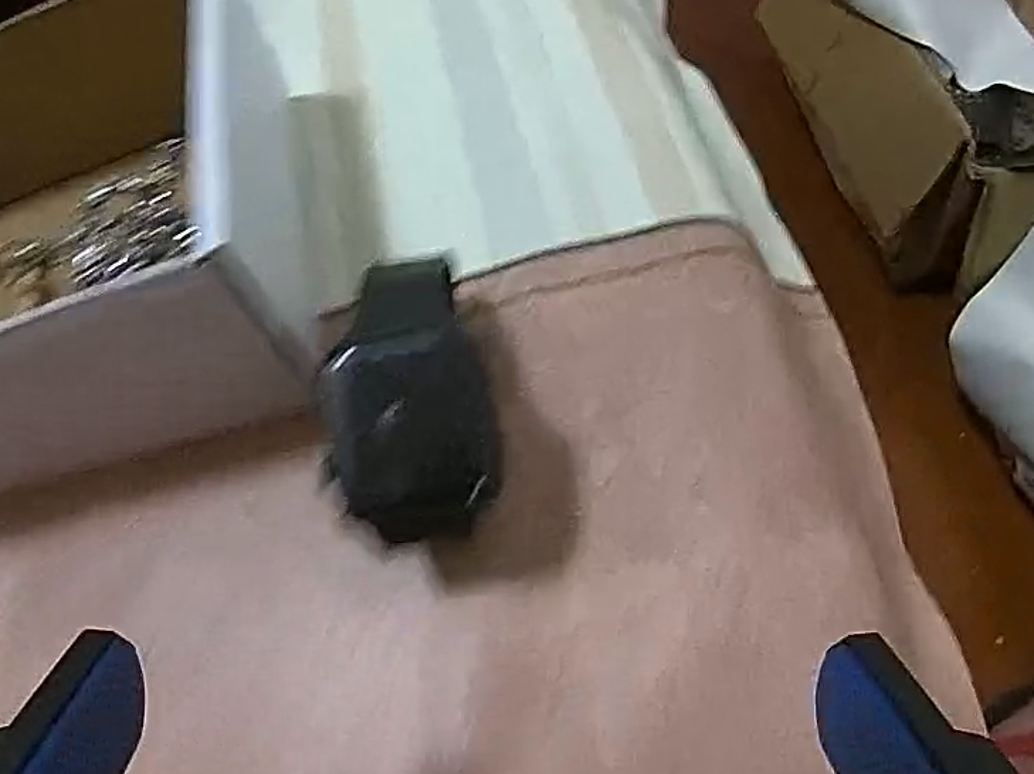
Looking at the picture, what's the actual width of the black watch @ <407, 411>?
3 centimeters
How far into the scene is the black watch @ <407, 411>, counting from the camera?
17 centimeters
